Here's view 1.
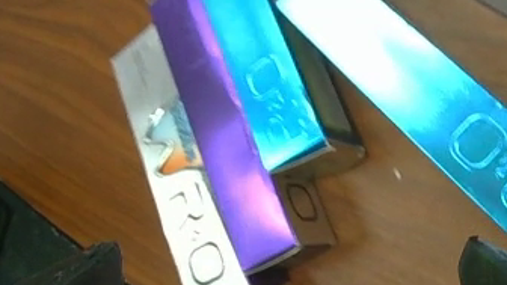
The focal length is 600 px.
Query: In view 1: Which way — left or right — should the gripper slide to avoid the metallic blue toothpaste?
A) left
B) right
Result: A
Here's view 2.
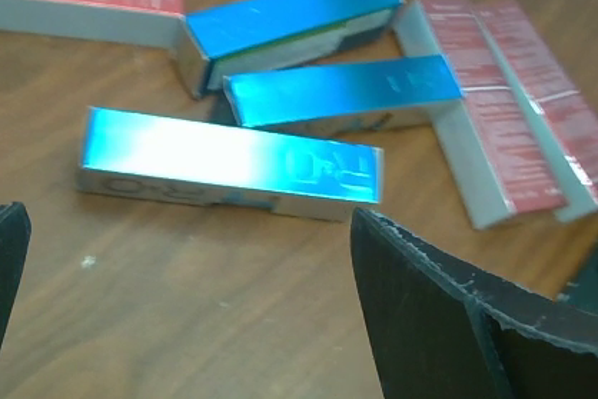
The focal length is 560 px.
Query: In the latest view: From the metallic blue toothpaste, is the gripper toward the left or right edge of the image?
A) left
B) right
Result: B
